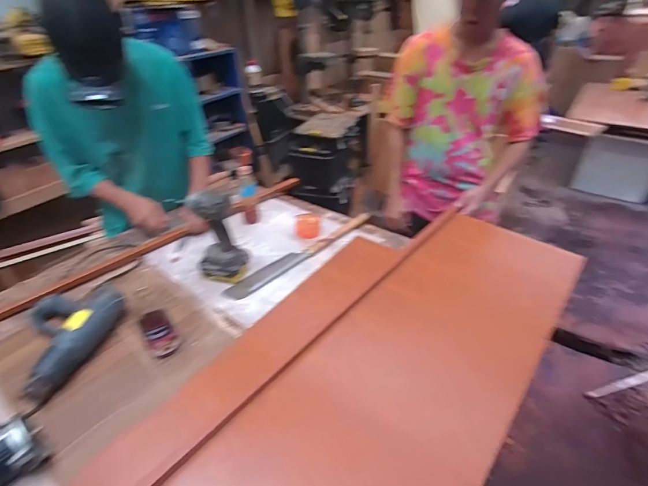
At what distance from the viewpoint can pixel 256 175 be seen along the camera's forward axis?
258.5 centimetres

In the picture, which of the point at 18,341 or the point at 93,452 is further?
the point at 18,341

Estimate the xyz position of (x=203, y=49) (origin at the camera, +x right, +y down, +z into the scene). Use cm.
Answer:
(-72.2, -115.7, 209.0)

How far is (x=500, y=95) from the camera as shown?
1.140 meters

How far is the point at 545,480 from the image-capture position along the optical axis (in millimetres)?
1313

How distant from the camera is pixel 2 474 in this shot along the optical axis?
1.812 feet

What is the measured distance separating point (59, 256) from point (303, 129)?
5.442 feet

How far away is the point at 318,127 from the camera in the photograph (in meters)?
2.453

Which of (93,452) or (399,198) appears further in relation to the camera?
(399,198)

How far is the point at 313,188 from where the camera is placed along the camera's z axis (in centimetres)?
268.5

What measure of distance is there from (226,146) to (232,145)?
1.65 inches

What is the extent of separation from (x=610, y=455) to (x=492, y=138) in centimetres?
132.4

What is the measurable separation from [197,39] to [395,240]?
183.7 centimetres

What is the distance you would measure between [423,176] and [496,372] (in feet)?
2.573

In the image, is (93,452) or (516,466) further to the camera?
(516,466)

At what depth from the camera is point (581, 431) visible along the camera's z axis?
1.448m

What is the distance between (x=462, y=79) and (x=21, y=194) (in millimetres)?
1974

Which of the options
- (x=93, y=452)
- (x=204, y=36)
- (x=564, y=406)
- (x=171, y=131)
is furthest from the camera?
(x=204, y=36)

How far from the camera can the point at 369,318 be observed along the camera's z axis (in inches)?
30.28

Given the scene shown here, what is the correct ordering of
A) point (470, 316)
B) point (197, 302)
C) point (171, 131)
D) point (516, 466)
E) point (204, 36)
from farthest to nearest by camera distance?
point (204, 36) → point (516, 466) → point (171, 131) → point (197, 302) → point (470, 316)

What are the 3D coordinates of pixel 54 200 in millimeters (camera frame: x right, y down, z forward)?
(-1368, -215, 1774)

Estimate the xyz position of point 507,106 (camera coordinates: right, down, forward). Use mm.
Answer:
(611, -453, 1162)

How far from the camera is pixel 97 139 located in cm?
106.5
